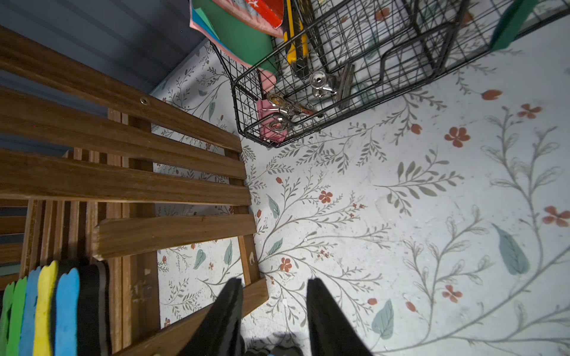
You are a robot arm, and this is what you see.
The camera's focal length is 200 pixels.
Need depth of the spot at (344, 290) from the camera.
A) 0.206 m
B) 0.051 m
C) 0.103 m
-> A) 0.206 m
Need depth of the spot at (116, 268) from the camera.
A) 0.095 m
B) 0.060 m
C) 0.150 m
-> C) 0.150 m
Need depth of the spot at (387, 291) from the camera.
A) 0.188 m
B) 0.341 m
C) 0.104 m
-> A) 0.188 m
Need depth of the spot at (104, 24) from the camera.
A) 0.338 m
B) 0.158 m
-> A) 0.338 m
